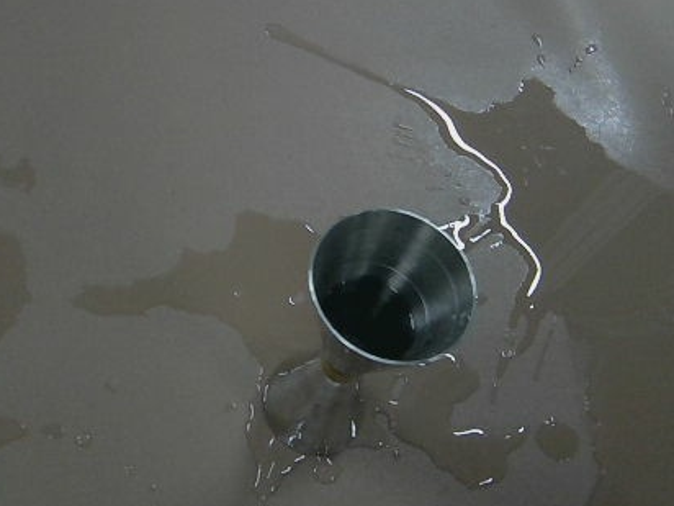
If I'm looking through this camera, how far away is pixel <655, 30>? No need to be exact. -> About 0.47 m.
What's the additional depth of pixel <640, 4> compared with pixel <548, 323>? No need to be exact. -> Estimated 0.13 m.
Would pixel <185, 464> be more than 0.1 m from the camera in this shot? Reply YES or NO. -> YES
